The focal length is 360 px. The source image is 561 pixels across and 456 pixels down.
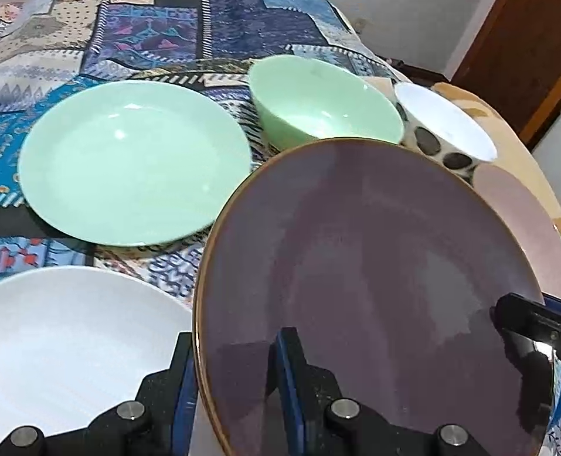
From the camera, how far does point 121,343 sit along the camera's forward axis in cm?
18.0

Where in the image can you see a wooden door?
[557, 1]

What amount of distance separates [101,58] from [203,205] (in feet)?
1.20

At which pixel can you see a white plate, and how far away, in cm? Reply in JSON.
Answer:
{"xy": [29, 358], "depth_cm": 15.4}

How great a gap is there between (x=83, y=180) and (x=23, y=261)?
0.08 meters

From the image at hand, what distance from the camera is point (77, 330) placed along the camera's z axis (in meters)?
0.17

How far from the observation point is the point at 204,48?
539 millimetres

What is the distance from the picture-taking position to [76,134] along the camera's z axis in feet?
0.86

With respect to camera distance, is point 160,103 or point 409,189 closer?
point 409,189

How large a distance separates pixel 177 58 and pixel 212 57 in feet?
0.19

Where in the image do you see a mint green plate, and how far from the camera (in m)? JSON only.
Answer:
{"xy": [129, 162], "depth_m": 0.265}

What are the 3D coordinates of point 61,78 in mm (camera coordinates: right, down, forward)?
(-304, -220, 413)

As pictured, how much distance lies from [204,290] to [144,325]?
0.300ft

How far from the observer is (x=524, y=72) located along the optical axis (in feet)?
5.32

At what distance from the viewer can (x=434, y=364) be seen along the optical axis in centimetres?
14.5

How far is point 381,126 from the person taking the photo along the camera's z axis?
0.33m

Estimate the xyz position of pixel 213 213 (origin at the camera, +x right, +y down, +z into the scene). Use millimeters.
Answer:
(-45, -10, 241)

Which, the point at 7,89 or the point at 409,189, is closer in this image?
the point at 409,189

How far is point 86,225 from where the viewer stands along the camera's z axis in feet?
0.69

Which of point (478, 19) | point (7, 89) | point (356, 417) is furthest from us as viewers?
point (478, 19)

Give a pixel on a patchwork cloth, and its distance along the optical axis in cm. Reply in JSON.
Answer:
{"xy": [158, 13], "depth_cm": 58.0}
